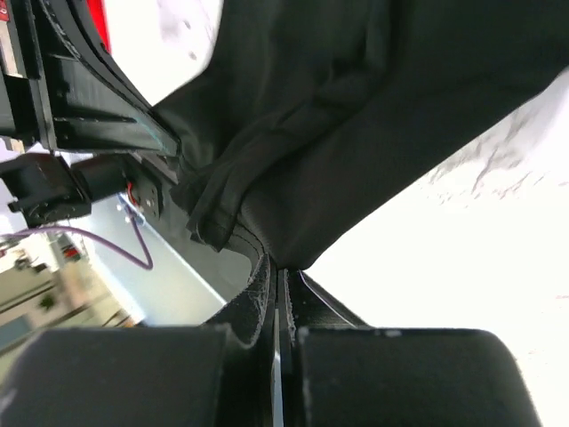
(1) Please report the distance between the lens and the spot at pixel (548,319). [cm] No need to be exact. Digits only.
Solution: 19
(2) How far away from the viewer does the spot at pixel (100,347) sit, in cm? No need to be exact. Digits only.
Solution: 3
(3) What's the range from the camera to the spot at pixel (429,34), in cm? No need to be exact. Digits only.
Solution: 17
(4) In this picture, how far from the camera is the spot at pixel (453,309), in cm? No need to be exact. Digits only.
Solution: 23
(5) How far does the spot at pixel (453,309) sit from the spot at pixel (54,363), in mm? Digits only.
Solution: 247
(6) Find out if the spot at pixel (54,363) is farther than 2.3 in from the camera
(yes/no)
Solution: no
